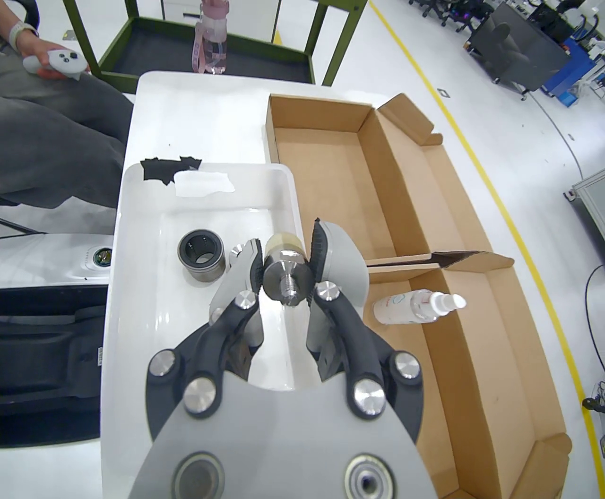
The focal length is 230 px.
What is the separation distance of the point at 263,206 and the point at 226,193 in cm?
6.9

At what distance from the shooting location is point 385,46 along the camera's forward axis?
2.07 meters

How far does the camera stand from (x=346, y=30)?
511 mm

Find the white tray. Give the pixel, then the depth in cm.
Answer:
[156, 325], 28.3 cm

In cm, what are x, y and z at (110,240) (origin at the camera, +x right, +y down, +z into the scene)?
(-44.1, 0.1, 52.6)

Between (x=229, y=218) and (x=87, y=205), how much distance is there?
2.863 ft

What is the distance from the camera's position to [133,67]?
67.4 cm

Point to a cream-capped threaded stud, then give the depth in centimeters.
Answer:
(283, 278), 10.6 centimeters

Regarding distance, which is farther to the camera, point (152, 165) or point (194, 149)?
point (194, 149)

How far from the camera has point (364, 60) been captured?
183.4cm

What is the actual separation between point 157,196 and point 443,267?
1.389 feet

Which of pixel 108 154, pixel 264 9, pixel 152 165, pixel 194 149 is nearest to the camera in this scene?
pixel 152 165

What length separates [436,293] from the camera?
0.25 metres

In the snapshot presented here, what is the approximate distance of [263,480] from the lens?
43 millimetres

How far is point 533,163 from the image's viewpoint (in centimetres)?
196.0

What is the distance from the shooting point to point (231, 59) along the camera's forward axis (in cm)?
79.4

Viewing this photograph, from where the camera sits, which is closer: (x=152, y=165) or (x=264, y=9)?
(x=152, y=165)

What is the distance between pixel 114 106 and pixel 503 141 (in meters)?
2.82

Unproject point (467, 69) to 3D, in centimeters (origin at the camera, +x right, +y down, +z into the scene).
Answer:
(200.7, -198.4, 241.3)
